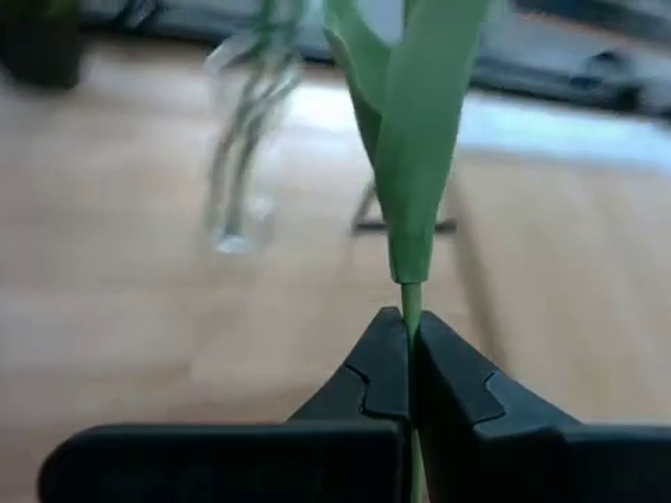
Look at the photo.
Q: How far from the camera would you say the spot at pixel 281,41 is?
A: 25.2 centimeters or so.
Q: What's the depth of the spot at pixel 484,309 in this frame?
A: Its depth is about 20.3 centimeters.
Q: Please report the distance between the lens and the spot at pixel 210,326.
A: About 31.9 centimeters from the camera.
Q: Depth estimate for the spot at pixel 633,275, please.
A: The depth is 23.4 centimeters.
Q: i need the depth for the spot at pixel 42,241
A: I'd say 32.4 centimeters.
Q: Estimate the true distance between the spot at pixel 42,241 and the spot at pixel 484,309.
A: Straight line: 29.7 centimeters.
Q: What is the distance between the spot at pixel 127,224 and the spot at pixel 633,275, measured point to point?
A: approx 33.6 centimeters
